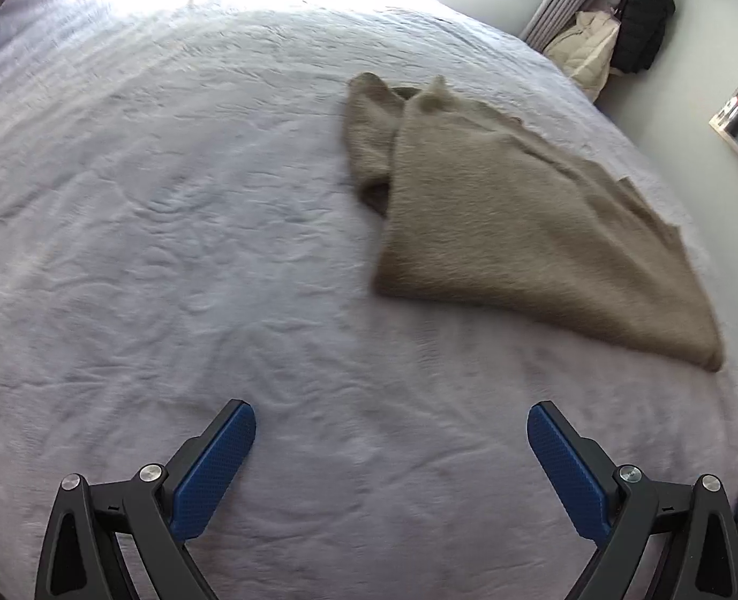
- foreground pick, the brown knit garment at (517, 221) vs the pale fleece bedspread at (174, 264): The pale fleece bedspread.
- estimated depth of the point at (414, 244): 15.4cm.
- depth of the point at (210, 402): 10.5cm.
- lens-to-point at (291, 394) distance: 11.5cm.
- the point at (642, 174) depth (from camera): 40.7cm.
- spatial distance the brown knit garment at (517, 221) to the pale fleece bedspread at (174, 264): 19.9cm.
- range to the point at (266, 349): 12.2cm.
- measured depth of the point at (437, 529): 9.7cm.
